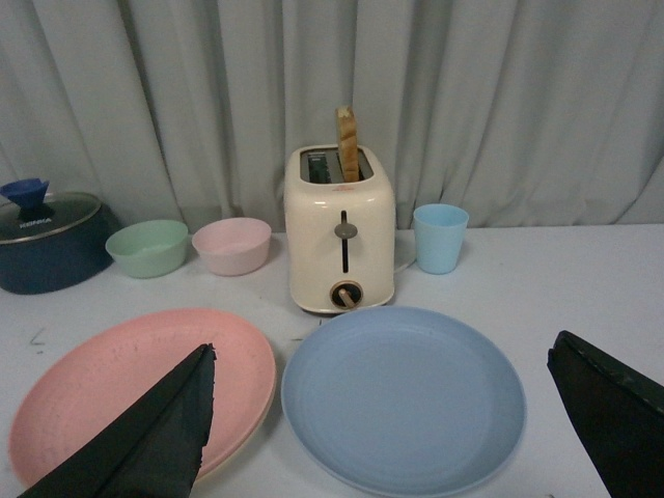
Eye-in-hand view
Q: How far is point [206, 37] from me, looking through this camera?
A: Roughly 54.1 centimeters from the viewpoint.
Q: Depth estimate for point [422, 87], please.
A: Estimated at 57.2 centimeters.
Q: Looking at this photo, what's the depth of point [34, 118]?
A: I'd estimate 59.3 centimeters.
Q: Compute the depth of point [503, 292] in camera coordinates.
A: 56.7 centimeters.
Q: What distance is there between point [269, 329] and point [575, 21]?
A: Looks like 55.4 centimeters.
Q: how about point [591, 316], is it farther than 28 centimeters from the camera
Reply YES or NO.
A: YES
